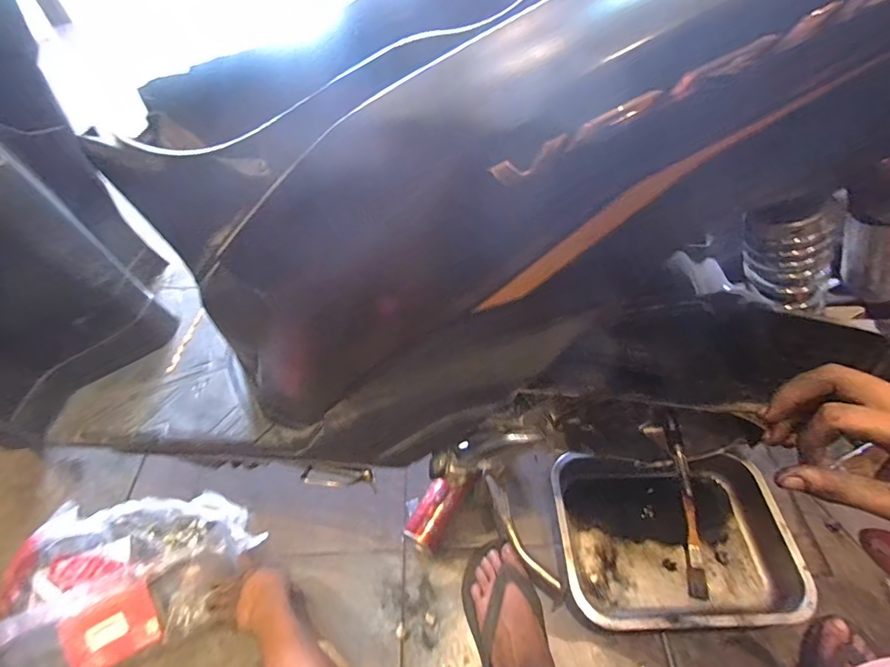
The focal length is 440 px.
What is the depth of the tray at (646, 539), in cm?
74.5
